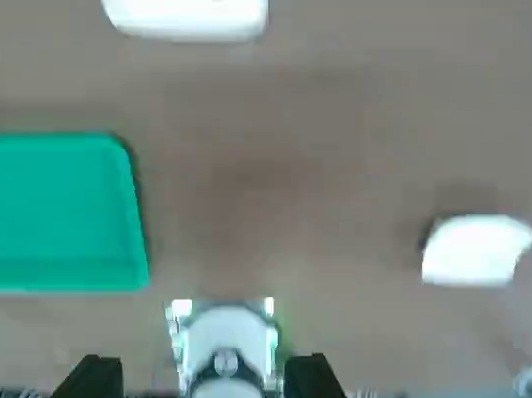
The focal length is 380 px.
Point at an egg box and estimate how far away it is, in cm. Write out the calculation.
Location: (185, 15)
Edges: (110, 21), (267, 21)
Size in pixels = 267 - 110 = 157 px
True size ≈ 17.1 cm
Depth = focal length × true size / size in pixels = 380 × 17.1 / 157 = 41.4 cm
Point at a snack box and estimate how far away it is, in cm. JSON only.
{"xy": [476, 248], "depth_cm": 56.4}
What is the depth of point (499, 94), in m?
0.477
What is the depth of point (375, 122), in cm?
49.8
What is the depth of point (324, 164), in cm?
53.3
